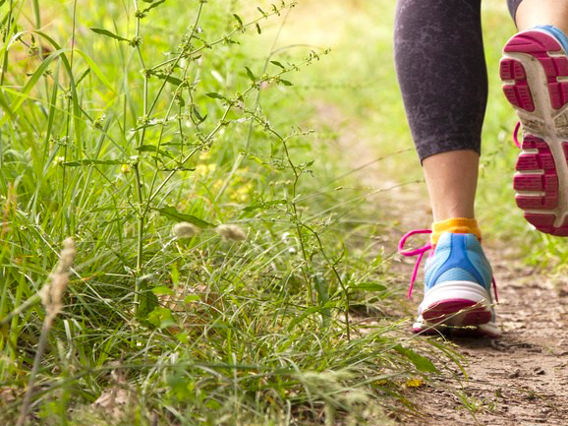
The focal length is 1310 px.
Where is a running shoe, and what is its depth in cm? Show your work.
Location: (551, 132)
Edge pixels: (536, 28), (567, 234)
Size in pixels = sqrt((567 - 536)**2 + (234 - 28)**2) = 208 px
Real size ~ 25.0 cm
Distance = focal length * real size / size in pixels = 1310 * 25.0 / 208 = 157.5 cm
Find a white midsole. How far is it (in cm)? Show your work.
Location: (548, 125)
Edge pixels: (546, 32), (562, 221)
Size in pixels = sqrt((562 - 546)**2 + (221 - 32)**2) = 190 px
Real size ~ 22.7 cm
Distance = focal length * real size / size in pixels = 1310 * 22.7 / 190 = 156.5 cm
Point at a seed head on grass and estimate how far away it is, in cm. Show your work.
Location: (58, 282)
Edge pixels: (45, 323), (71, 237)
Size in pixels = sqrt((71 - 45)**2 + (323 - 237)**2) = 90 px
Real size ~ 7.8 cm
Distance = focal length * real size / size in pixels = 1310 * 7.8 / 90 = 113.5 cm
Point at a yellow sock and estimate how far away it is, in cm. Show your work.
Location: (455, 228)
Edge pixels: (431, 230), (479, 227)
Size in pixels = sqrt((479 - 431)**2 + (230 - 227)**2) = 48 px
Real size ~ 6.3 cm
Distance = focal length * real size / size in pixels = 1310 * 6.3 / 48 = 171.9 cm
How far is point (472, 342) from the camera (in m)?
1.744
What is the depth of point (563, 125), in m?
1.573
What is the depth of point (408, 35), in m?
1.752
